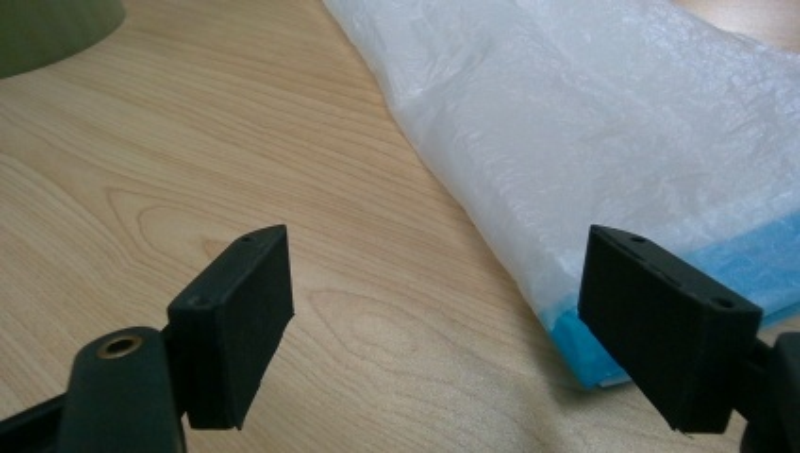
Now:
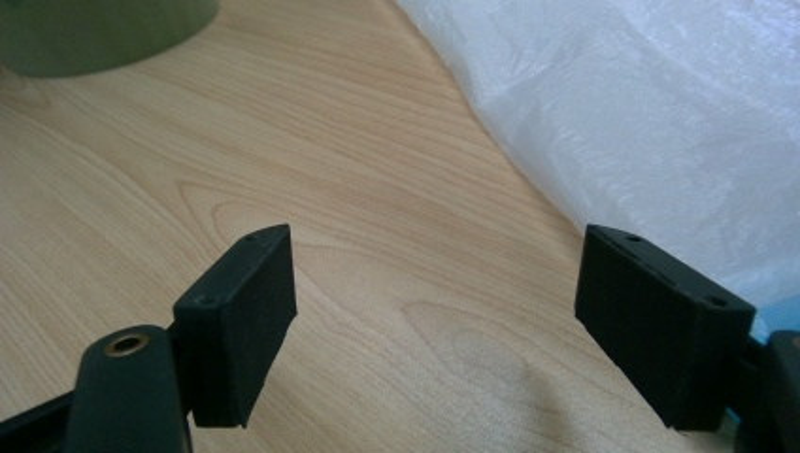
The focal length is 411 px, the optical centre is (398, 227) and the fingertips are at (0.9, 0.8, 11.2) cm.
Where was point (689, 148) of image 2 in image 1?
[573, 142]
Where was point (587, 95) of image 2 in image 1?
[488, 96]
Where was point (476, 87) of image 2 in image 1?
[394, 91]
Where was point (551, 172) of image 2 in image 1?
[450, 167]
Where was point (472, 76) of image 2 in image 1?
[391, 81]
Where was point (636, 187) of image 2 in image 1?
[517, 178]
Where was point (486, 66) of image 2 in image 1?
[404, 71]
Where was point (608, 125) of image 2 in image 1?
[503, 123]
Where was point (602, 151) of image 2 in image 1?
[492, 147]
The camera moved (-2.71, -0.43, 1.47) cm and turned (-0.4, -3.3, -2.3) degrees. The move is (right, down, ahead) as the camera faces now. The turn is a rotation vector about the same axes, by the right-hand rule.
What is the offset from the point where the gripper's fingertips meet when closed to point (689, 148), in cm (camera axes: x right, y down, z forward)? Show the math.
Match in image 1: (573, 142)
Lens distortion: small
Corrected for the turn = (573, 142) rotated by (0.4, 3.3, 2.3) degrees = (605, 144)
Disparity in x = 605 - 689 = -84 px
Pixels from centre = 605 - 398 = 207 px
Depth = (focal length · move right - pixels from centre · move ahead) / disparity = (411 · (-2.71) - 207 · 1.47) / (-84) = (-1113.81 - 304.29) / (-84) = -1418.1 / (-84) = 16.9 cm
Right of the camera ≈ 12.2 cm
Down from the camera ≈ -3.3 cm
Offset = (right, down, depth) - fingertips = (12.2, -3.3, 16.9) - (0.9, 0.8, 11.2) = (11.3, -4.1, 5.7) cm
Is that point where the fingertips would close? no
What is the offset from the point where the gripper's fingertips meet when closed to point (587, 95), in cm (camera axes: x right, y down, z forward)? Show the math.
Match in image 1: (488, 96)
Lens distortion: small
Corrected for the turn = (488, 96) rotated by (0.4, 3.3, 2.3) degrees = (519, 95)
Disparity in x = 519 - 587 = -68 px
Pixels from centre = 519 - 398 = 121 px
Depth = (focal length · move right - pixels from centre · move ahead) / disparity = (411 · (-2.71) - 121 · 1.47) / (-68) = (-1113.81 - 177.87) / (-68) = -1291.68 / (-68) = 19.0 cm
Right of the camera = (x - centre x) · depth / focal length = (587 - 398) · 19.0 / 411 = 8.7 cm
Down from the camera = (y - centre y) · depth / focal length = (95 - 227) · 19.0 / 411 = -6.1 cm
Offset = (right, down, depth) - fingertips = (8.7, -6.1, 19.0) - (0.9, 0.8, 11.2) = (7.8, -6.9, 7.8) cm
Is that point where the fingertips would close? no
